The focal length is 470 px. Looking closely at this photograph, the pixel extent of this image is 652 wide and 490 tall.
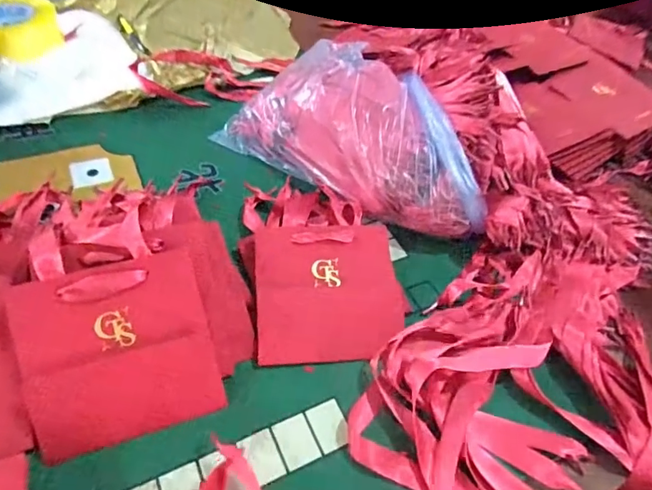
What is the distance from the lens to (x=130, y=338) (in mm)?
382

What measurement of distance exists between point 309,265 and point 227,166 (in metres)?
0.207

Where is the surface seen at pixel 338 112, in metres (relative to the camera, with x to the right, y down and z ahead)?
(0.014, -0.147, 0.523)

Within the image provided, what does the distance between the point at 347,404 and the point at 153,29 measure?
67.6cm

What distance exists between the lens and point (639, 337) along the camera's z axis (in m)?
0.478

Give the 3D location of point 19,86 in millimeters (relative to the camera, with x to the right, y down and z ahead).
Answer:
(-399, -206, 611)

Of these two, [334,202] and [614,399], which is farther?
[334,202]

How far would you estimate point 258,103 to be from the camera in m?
0.608

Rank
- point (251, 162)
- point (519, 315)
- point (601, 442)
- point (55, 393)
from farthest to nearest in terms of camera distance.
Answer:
point (251, 162) > point (519, 315) > point (601, 442) > point (55, 393)

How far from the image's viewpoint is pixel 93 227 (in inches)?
15.97

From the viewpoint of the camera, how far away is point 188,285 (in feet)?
1.322

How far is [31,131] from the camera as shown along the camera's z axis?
1.937ft

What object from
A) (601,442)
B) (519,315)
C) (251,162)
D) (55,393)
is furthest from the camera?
(251,162)

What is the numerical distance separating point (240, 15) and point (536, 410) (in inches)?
30.53

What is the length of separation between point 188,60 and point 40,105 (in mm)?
214

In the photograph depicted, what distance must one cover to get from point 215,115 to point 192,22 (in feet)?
0.841

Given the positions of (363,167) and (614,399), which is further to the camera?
(363,167)

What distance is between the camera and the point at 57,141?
0.598 meters

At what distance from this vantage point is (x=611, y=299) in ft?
1.623

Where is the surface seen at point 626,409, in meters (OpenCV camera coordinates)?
(0.260, 0.142, 0.406)

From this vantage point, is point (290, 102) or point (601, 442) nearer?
point (601, 442)

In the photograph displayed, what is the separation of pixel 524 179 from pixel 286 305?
294 mm

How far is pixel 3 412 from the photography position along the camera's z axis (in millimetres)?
362
